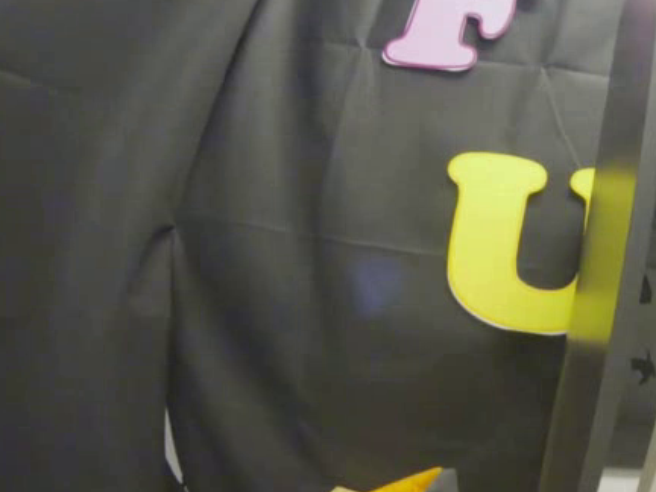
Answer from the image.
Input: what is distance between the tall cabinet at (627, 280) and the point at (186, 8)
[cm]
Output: 94.1
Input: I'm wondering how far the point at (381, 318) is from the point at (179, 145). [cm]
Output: 53.9
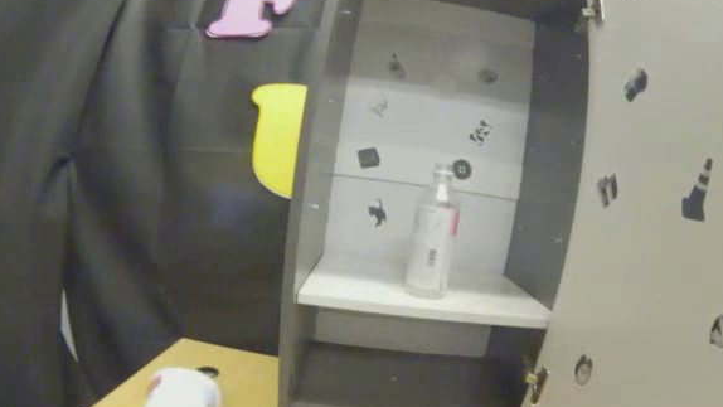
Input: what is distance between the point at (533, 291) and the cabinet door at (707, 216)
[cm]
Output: 39.2
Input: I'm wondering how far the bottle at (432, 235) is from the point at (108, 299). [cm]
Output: 95.0
